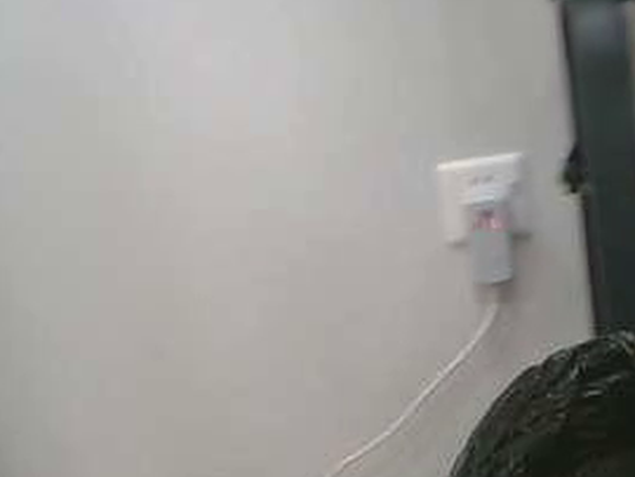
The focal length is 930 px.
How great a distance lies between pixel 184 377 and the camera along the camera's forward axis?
101.8 cm

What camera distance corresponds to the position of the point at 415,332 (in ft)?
3.17

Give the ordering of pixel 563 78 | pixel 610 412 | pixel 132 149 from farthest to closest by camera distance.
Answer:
pixel 132 149, pixel 563 78, pixel 610 412

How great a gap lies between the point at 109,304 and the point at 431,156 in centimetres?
37.7

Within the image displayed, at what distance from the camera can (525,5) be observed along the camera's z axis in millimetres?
872

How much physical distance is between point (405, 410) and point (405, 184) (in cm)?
24.8

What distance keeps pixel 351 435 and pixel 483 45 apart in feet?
1.43

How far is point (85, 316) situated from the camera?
101.5 cm

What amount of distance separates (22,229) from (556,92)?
561mm

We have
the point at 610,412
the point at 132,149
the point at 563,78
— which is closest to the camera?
the point at 610,412

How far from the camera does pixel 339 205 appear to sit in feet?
3.10

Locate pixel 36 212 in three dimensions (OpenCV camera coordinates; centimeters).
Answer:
(-28.8, -2.4, 99.2)

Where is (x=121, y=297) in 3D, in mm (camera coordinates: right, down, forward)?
(-207, 65, 1003)

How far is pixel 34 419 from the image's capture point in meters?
1.06

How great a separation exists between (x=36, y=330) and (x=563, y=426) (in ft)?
2.90

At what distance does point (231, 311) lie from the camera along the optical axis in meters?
0.99

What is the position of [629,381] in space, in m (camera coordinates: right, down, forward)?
(0.081, 0.037, 0.231)

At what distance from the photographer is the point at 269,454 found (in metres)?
1.03

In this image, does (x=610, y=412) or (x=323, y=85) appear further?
(x=323, y=85)

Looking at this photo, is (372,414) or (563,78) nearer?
(563,78)

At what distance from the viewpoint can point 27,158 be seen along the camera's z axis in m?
0.98

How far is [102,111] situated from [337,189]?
24.4 cm
